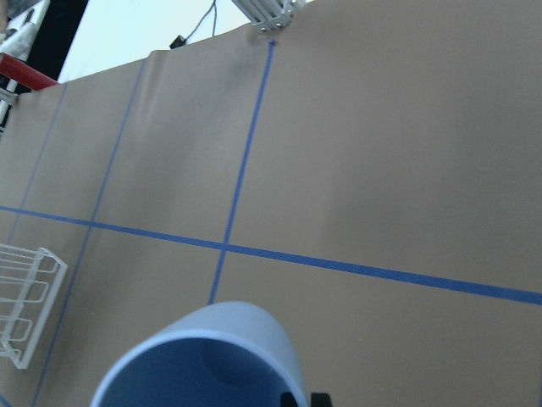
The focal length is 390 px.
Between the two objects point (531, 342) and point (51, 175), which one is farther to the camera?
point (51, 175)

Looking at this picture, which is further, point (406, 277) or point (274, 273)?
point (274, 273)

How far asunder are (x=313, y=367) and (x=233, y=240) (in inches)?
8.29

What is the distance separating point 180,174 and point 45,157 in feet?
2.042

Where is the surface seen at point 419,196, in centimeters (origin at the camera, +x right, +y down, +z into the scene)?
(16.1, -0.6, 42.5)

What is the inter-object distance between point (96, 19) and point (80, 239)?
964 mm

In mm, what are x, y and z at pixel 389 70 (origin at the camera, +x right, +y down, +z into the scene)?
(152, -167, 498)

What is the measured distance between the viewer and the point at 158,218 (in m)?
0.689

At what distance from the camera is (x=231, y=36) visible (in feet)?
2.384

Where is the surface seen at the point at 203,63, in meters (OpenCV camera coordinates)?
(-0.130, -0.268, 0.755)

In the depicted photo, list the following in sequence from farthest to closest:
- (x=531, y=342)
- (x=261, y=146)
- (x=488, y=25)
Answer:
(x=261, y=146)
(x=488, y=25)
(x=531, y=342)

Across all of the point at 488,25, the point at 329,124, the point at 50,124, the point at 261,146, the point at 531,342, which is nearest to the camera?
the point at 531,342

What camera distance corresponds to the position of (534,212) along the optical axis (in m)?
0.356

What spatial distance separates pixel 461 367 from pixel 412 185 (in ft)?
0.614

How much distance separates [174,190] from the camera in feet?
2.259

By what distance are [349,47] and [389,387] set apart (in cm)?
43.2

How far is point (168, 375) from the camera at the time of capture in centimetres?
18.4

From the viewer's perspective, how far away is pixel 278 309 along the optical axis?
485 mm

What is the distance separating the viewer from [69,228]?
0.875 metres

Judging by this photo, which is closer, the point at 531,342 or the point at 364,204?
the point at 531,342

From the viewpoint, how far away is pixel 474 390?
0.341 m

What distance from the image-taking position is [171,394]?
0.181m

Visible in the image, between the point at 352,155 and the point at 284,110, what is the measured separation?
0.150m
